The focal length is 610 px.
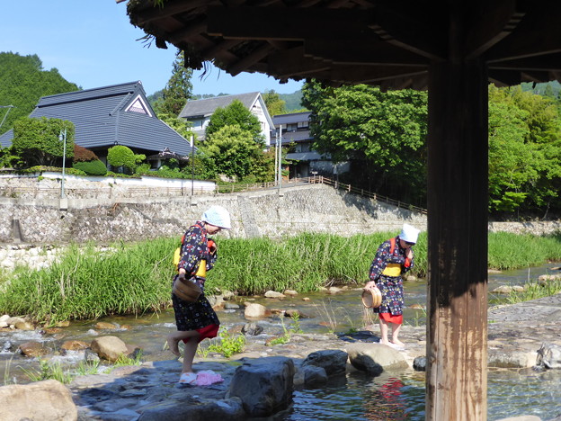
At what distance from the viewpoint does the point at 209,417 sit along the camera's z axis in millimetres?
4559

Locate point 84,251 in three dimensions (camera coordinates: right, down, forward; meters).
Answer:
(-4.55, 0.95, 14.08)

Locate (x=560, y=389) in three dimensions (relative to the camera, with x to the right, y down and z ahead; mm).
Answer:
(2763, 1760, 6000)

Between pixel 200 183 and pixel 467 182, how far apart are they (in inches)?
1362

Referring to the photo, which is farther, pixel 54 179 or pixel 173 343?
pixel 54 179

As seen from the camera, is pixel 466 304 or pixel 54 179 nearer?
pixel 466 304

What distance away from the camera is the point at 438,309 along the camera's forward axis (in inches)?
137

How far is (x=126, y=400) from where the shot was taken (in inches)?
206

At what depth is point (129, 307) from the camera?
13.4 meters

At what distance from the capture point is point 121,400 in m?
5.23

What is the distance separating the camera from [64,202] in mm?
25844

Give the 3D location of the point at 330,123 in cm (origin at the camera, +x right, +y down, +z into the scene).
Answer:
(332, -577, 4044)

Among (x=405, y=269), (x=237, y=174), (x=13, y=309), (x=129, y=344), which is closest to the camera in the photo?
(x=405, y=269)

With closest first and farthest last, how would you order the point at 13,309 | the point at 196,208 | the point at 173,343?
the point at 173,343 < the point at 13,309 < the point at 196,208

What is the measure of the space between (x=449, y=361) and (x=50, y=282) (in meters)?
10.7

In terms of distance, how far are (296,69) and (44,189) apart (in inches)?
1058

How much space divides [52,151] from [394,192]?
24883 mm

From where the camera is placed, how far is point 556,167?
42.9m

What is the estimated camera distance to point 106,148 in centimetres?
3897

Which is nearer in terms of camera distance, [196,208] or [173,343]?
[173,343]

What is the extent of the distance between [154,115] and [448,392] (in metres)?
43.3

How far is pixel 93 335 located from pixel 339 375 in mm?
6372

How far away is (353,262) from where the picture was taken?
19.5 m
